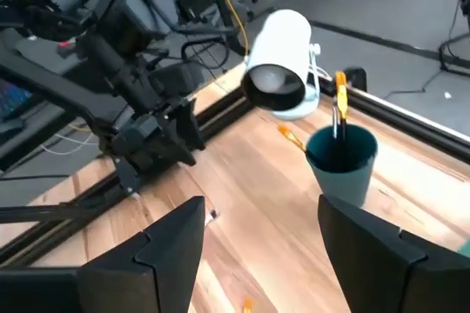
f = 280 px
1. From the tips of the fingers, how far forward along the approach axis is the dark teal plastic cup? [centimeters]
25.2
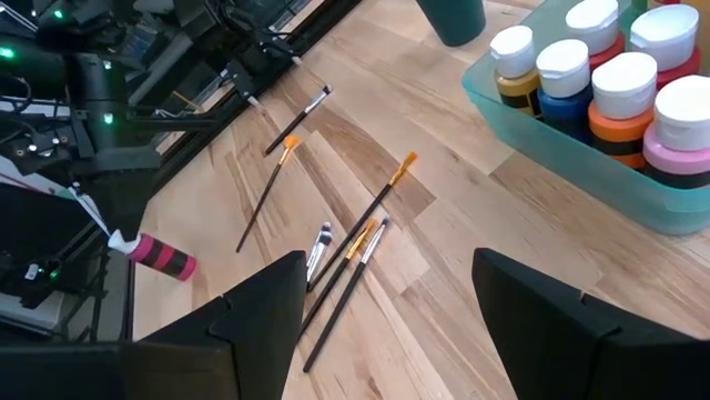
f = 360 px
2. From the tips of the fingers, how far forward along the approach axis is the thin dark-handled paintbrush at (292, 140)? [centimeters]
41.2
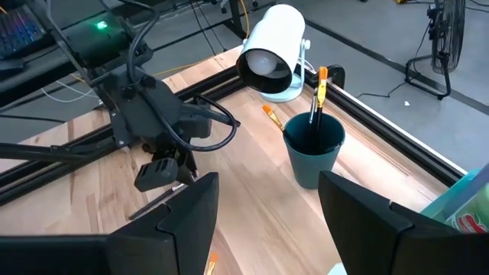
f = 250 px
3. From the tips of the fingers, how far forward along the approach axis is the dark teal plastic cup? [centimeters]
20.0
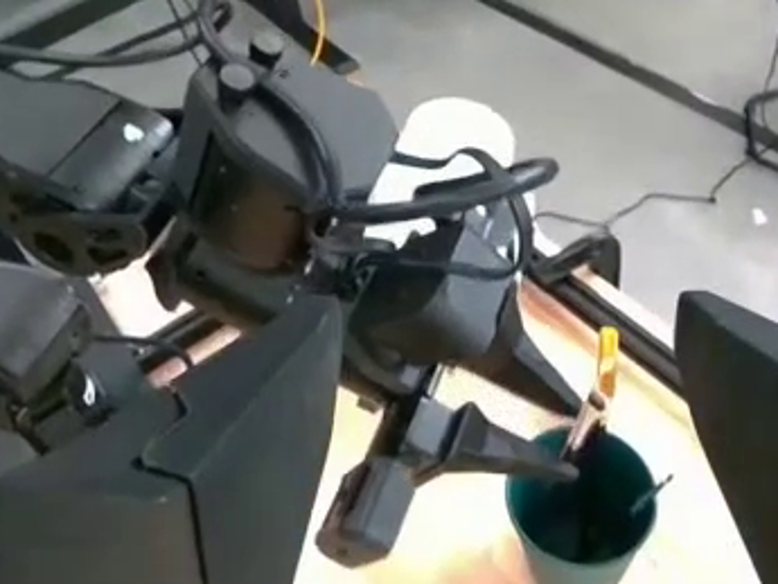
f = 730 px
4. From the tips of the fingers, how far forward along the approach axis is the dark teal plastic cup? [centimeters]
24.6
